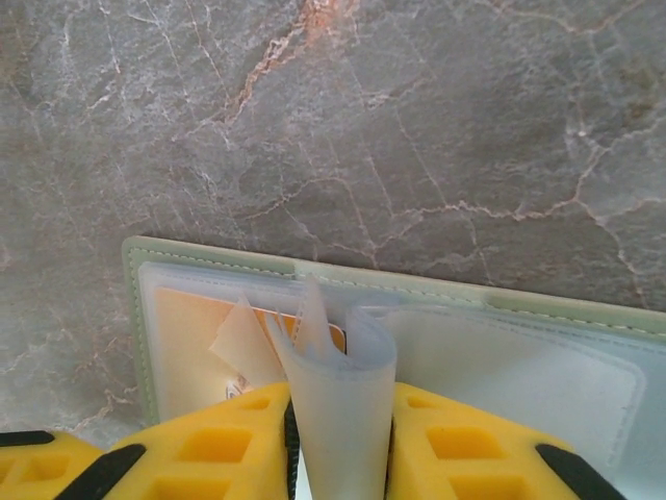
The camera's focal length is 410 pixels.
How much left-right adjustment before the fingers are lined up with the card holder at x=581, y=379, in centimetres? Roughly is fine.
5 centimetres right.
